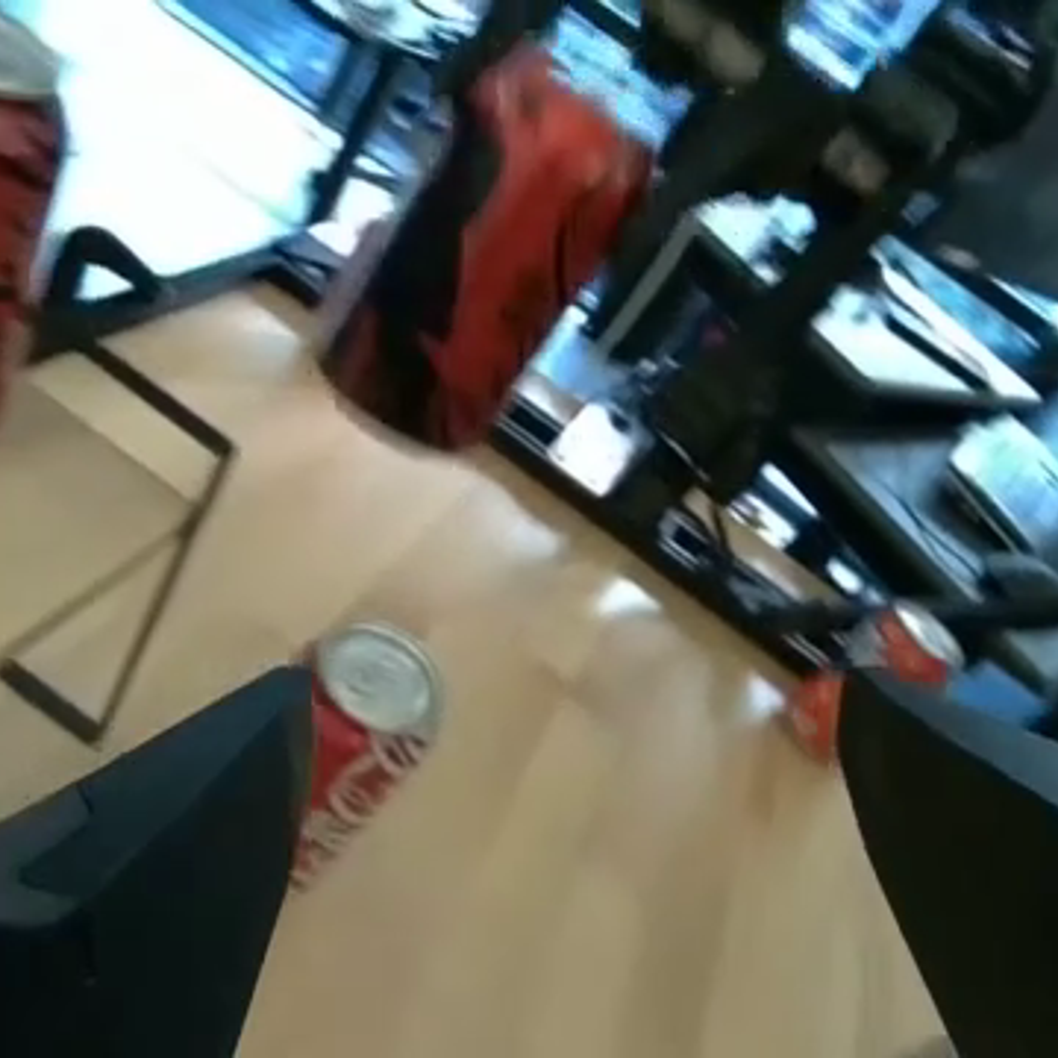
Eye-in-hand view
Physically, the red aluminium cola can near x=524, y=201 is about 0.117 metres in length.
